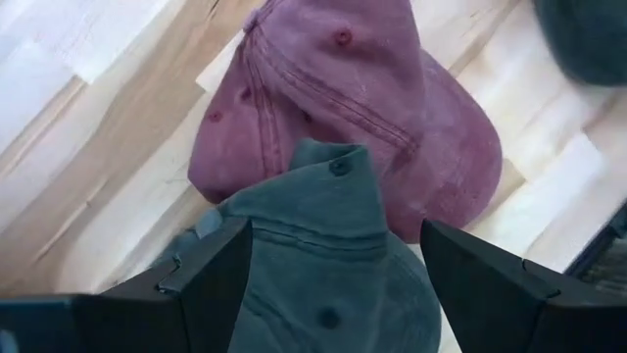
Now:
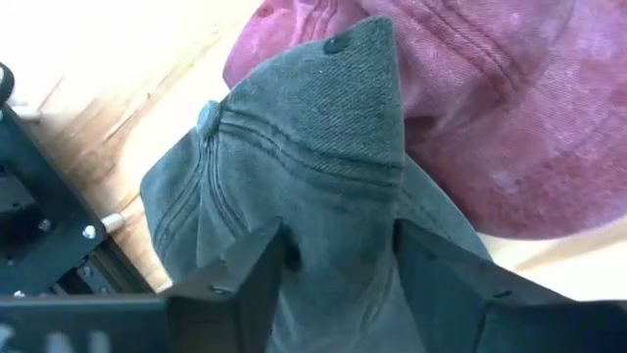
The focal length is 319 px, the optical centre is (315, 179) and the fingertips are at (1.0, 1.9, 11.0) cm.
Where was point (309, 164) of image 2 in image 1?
[339, 247]
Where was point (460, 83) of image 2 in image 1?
[387, 157]
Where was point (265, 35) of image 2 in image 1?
[227, 138]
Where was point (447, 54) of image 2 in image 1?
[375, 141]
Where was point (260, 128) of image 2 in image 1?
[270, 227]
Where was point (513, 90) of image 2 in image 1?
[413, 152]
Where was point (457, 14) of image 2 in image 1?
[376, 116]
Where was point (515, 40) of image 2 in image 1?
[410, 125]
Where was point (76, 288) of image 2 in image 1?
out of view
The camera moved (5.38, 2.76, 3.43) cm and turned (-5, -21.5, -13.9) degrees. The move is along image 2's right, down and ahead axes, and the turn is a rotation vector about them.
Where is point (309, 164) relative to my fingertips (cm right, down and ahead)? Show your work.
Same point in image 1: (339, 247)
Lens distortion: small
Without the rotation = (339, 247) rotated by (5, 21.5, 13.9) degrees = (450, 243)
Shift in x = 450 - 309 = 141 px
Pixels from centre = 450 - 315 = 135 px
Depth = (focal length * move right - pixels from centre * move ahead) / shift = (319 * 5.38 - 135 * 3.43) / 141 = (1716.22 - 463.05) / 141 = 1253.17 / 141 = 8.9 cm
Right of the camera = (x - centre x) * depth / focal length = (309 - 315) * 8.9 / 319 = -0.2 cm
Down from the camera = (y - centre y) * depth / focal length = (164 - 179) * 8.9 / 319 = -0.4 cm
From the fingertips = (right, down, depth) - fingertips = (-0.2, -0.4, 8.9) - (1.0, 1.9, 11.0) = (-1.2, -2.3, -2.1) cm
Would the fingertips close on that exact spot? no
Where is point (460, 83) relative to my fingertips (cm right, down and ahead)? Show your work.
Same point in image 1: (387, 157)
Lens distortion: small
Without the rotation = (387, 157) rotated by (5, 21.5, 13.9) degrees = (540, 160)
Shift in x = 540 - 460 = 80 px
Pixels from centre = 540 - 315 = 225 px
Depth = (focal length * move right - pixels from centre * move ahead) / shift = (319 * 5.38 - 225 * 3.43) / 80 = (1716.22 - 771.75) / 80 = 944.47 / 80 = 11.8 cm
Right of the camera = (x - centre x) * depth / focal length = (460 - 315) * 11.8 / 319 = 5.4 cm
Down from the camera = (y - centre y) * depth / focal length = (83 - 179) * 11.8 / 319 = -3.6 cm
From the fingertips = (right, down, depth) - fingertips = (5.4, -3.6, 11.8) - (1.0, 1.9, 11.0) = (4.4, -5.5, 0.8) cm
Would the fingertips close on that exact spot? no
